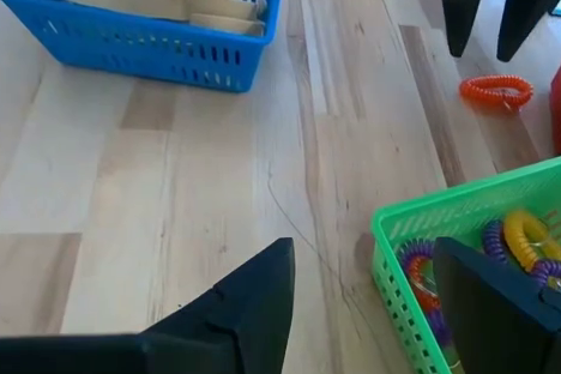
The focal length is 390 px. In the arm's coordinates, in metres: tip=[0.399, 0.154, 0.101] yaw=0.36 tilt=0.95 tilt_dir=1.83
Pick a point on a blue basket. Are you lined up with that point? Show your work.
Blue basket: at (96, 38)
Going straight down, the gripper lands at: (326, 337)
Error right in the picture ≈ -0.146 m
Error up in the picture ≈ 0.154 m
Picture right, in the arm's axes = (cos(yaw), sin(yaw)) = (cos(0.36), sin(0.36)) = (0.936, 0.352)
Picture up, in the arm's axes = (-sin(yaw), cos(yaw)) = (-0.352, 0.936)
Move = error right · picture right + error up · picture up = -0.146 · (0.936, 0.352) + 0.154 · (-0.352, 0.936) = (-0.191, 0.093) m
New position = tip + move = (0.399, 0.154) + (-0.191, 0.093) = (0.208, 0.247) m
Distance to move = √((-0.191)² + 0.093²) = 0.212 m
Lined up (within 0.02 m)? 0.212 ≥ 0.02, so no
